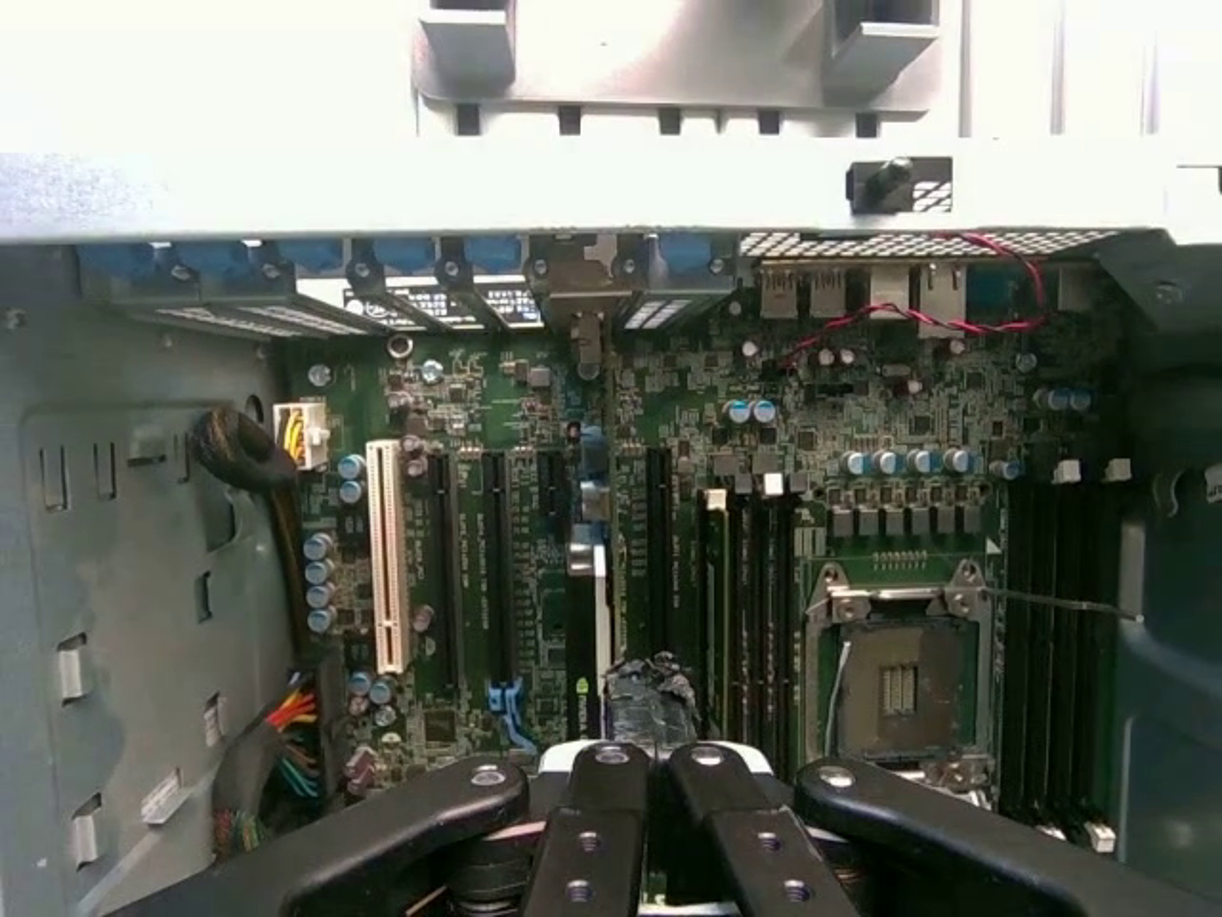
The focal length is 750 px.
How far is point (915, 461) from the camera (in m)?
0.286
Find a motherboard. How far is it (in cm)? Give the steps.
Location: (718, 511)
Edges: (309, 535), (1011, 524)
Size in the image = √((1011 - 309)² + (535 - 524)²) = 702 px
Real size ≈ 27.4 cm
Distance = focal length × real size / size in the image = 750 × 27.4 / 702 = 29.3 cm
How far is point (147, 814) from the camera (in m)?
0.193
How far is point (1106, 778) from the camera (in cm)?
30.5
